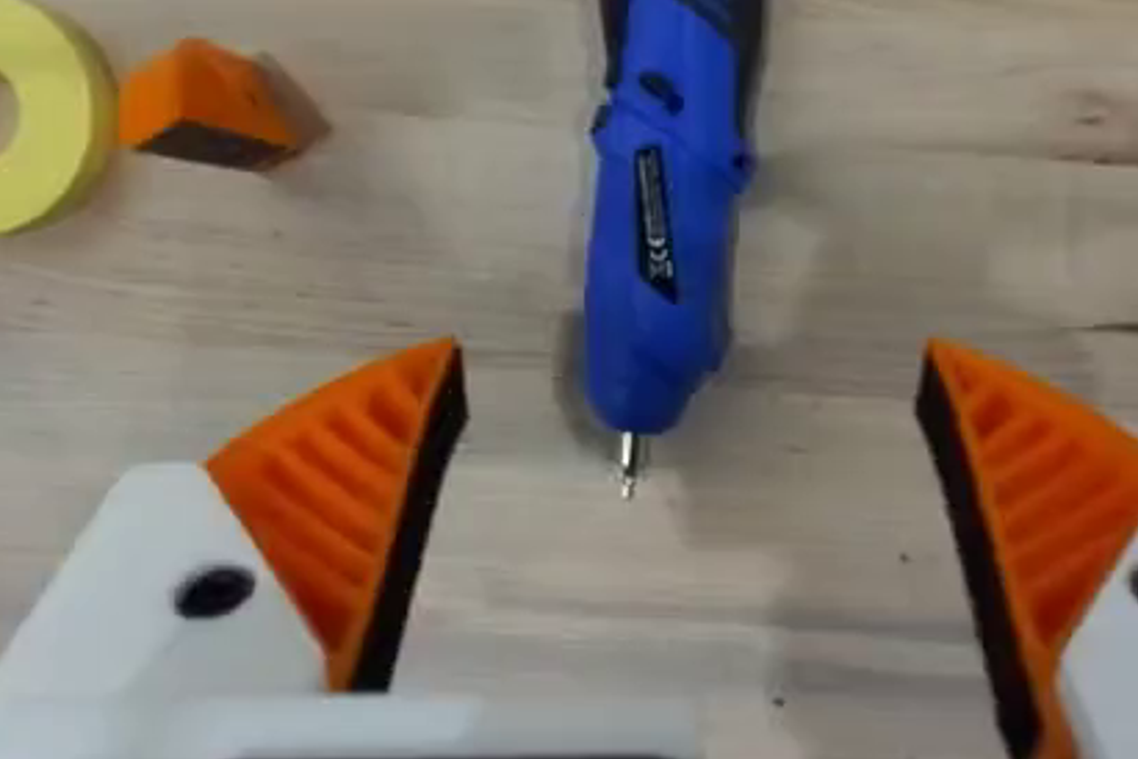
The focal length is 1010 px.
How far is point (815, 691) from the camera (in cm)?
38.1
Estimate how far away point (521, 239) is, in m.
0.375
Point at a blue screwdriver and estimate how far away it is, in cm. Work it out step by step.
Pixel: (685, 9)
Endpoints: (599, 157), (751, 168)
Size in the image = sqrt((751 - 599)^2 + (168 - 157)^2) = 152 px
Physical size ≈ 5.2 cm
Depth = focal length * physical size / size in the image = 1010 * 5.2 / 152 = 34.6 cm
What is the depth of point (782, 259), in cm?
37.3
